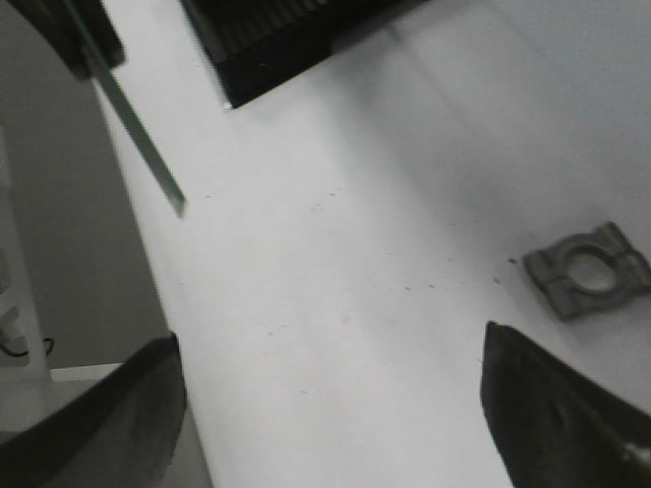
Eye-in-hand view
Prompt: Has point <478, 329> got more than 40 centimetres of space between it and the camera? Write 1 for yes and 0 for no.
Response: 0

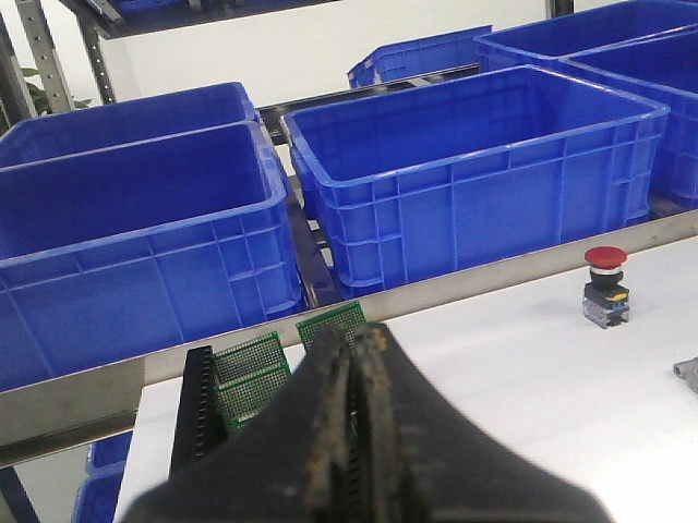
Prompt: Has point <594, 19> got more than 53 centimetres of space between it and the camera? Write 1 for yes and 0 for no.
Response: 1

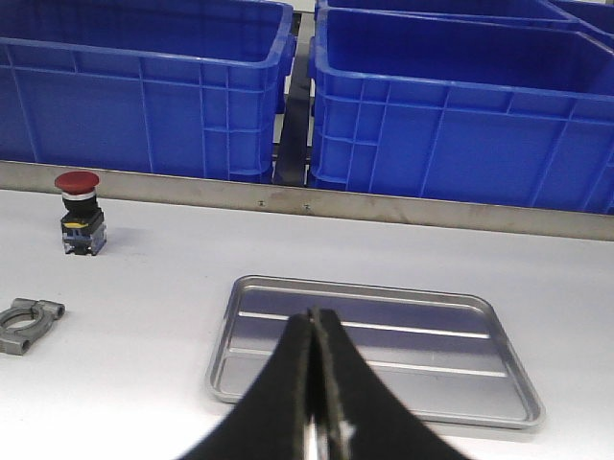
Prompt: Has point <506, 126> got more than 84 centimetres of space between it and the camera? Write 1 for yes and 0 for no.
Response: 0

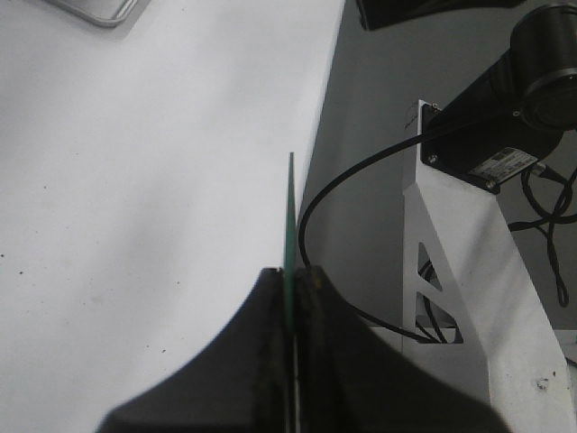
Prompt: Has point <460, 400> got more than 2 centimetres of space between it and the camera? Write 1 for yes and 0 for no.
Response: 1

